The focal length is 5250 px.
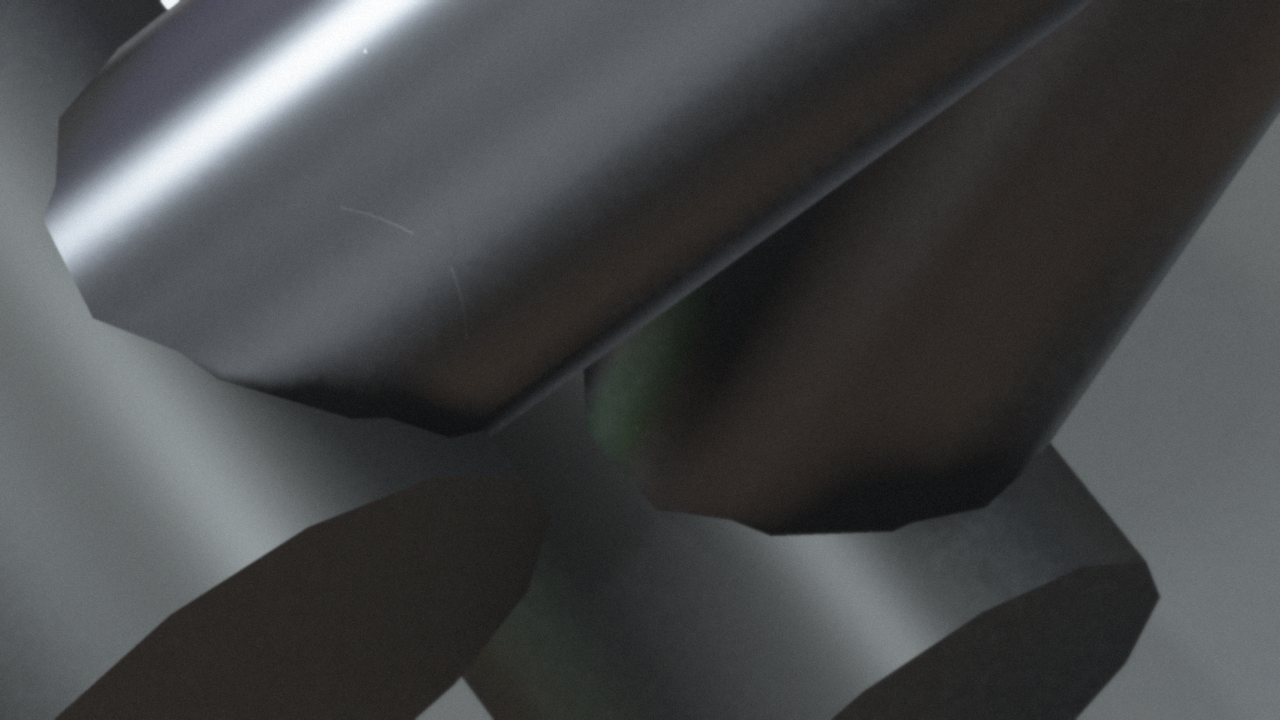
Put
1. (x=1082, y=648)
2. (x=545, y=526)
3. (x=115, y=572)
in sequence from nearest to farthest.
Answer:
(x=115, y=572)
(x=545, y=526)
(x=1082, y=648)

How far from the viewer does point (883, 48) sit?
0.663 metres

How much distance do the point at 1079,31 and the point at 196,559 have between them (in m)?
0.133

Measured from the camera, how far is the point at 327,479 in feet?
2.248

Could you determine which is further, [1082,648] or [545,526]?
[1082,648]

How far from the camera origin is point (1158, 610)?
0.964m

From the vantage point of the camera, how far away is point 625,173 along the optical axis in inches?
26.45

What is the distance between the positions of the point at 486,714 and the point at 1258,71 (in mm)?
269

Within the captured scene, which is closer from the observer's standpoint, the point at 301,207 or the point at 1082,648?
the point at 301,207

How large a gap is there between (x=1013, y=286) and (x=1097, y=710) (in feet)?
0.816

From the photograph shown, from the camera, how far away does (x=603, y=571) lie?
768 mm

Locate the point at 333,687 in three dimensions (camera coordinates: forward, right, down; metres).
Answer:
(0.730, -0.043, 0.046)

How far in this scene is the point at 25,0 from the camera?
28.31 inches

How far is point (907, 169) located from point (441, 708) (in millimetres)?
240

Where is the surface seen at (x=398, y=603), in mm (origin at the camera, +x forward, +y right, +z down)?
(720, -33, 33)

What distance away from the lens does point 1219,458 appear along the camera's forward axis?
97.7cm

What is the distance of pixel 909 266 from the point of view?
0.720 m

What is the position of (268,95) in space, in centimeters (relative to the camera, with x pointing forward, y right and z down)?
(68.2, -4.8, -3.4)

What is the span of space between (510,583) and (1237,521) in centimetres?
26.4

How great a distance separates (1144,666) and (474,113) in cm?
32.3

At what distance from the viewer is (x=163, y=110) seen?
0.692 metres

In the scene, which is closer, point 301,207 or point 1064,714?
point 301,207

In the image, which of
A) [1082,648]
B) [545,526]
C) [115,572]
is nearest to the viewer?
[115,572]
